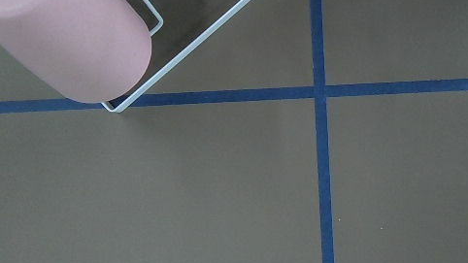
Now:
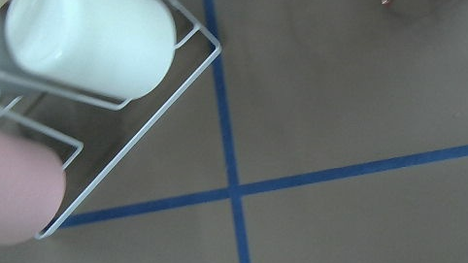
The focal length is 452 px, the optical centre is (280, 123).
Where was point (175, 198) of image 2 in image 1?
[254, 91]
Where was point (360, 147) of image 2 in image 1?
[459, 60]
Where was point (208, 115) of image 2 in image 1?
[299, 7]
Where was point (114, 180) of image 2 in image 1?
[191, 65]
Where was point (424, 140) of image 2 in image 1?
out of view
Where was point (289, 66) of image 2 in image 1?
out of view
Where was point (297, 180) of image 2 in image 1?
[387, 87]
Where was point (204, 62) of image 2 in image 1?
out of view
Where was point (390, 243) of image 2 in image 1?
out of view
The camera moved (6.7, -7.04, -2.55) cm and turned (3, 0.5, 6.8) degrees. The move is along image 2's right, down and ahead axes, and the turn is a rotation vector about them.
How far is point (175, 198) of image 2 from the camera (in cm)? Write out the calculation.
Match in image 1: (254, 91)
Lens distortion: small
Without the rotation = (254, 91) rotated by (-3, -0.5, -6.8) degrees = (248, 118)
Parallax in y = 118 - 198 = -80 px
Pixels from centre = 118 - 123 = -5 px
Depth = (focal length * move down - pixels from centre * move ahead) / parallax = (452 * (-7.04) - (-5) * (-2.55)) / (-80) = (-3182.08 - 12.75) / (-80) = -3194.83 / (-80) = 39.9 cm
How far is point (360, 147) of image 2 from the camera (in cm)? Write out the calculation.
Match in image 1: (459, 60)
Lens distortion: small
Without the rotation = (459, 60) rotated by (-3, -0.5, -6.8) degrees = (446, 64)
Parallax in x = 446 - 360 = 86 px
Pixels from centre = 446 - 280 = 166 px
Depth = (focal length * move right - pixels from centre * move ahead) / parallax = (452 * 6.7 - 166 * (-2.55)) / 86 = (3028.4 - (-423.3)) / 86 = 3451.7 / 86 = 40.1 cm
